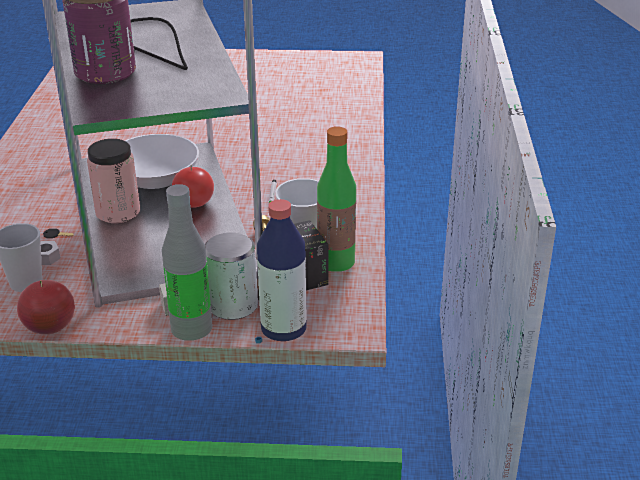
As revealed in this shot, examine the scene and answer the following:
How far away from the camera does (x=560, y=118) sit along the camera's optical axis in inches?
145.18

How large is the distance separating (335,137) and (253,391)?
118.1 cm

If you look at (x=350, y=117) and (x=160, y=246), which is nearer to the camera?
(x=160, y=246)

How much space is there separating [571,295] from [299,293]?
1.617 meters

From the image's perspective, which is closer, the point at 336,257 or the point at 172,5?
the point at 336,257

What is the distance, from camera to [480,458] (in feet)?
5.588

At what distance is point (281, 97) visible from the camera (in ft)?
6.617

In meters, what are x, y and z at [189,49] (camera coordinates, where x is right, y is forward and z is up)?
(-0.202, 1.467, 0.295)

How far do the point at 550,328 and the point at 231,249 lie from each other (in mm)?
1499

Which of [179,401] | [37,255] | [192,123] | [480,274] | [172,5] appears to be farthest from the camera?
[179,401]

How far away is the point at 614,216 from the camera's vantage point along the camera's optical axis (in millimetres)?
3091

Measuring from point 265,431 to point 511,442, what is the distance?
100.0cm

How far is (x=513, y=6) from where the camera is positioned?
472.9 centimetres

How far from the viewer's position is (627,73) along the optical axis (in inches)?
159.12

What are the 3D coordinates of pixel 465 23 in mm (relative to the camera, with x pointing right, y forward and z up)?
(331, 2153, 493)

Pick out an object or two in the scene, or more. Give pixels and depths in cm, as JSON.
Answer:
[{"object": "jar", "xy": [113, 180], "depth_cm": 152.6}, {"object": "bowl", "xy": [161, 158], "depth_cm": 174.0}]

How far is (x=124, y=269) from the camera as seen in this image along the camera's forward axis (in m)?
1.467

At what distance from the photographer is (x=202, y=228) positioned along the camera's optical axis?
156.3 cm
